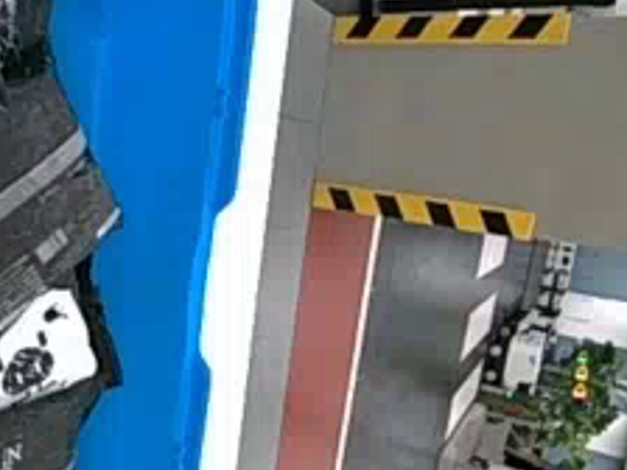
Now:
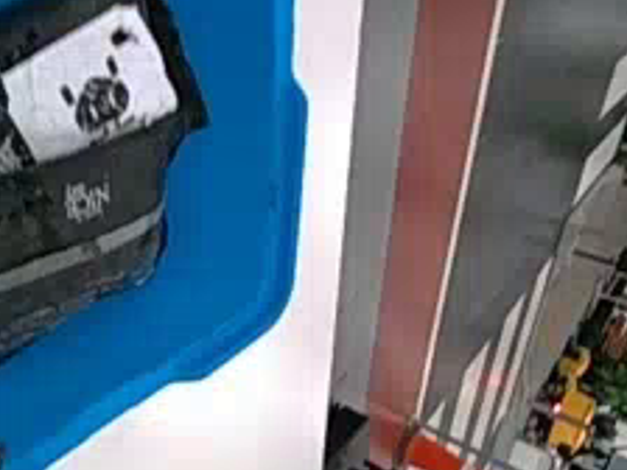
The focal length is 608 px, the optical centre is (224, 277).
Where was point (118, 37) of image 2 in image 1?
[51, 314]
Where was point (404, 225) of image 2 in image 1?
[291, 453]
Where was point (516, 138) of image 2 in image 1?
[391, 374]
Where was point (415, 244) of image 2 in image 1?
out of view
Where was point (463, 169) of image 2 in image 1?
[345, 401]
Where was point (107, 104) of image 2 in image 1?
[33, 371]
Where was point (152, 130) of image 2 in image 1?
[69, 392]
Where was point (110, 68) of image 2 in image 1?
[40, 340]
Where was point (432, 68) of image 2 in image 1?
[316, 308]
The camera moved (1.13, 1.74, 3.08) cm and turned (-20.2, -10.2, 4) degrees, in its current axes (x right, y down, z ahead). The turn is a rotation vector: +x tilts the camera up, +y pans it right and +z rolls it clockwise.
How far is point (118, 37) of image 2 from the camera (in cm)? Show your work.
In image 1: (51, 314)
Lens distortion: small
Without the rotation = (51, 314) rotated by (20.2, 10.2, -4) degrees = (156, 105)
Disparity in y = 105 − 37 = 68 px
Pixels from centre = 105 − 277 = -172 px
Depth = (focal length × move down − pixels from centre × move ahead) ÷ disparity = (608 × 1.74 − (-172) × 3.08) ÷ 68 = (1057.92 − (-529.76)) ÷ 68 = 1587.68 ÷ 68 = 23.3 cm
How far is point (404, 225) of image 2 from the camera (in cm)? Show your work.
In image 1: (291, 453)
Lens distortion: small
Without the rotation = (291, 453) rotated by (20.2, 10.2, -4) degrees = (405, 227)
Disparity in y = 227 − 225 = 2 px, too small to triangulate
Estimated depth ≈ 285.1 cm
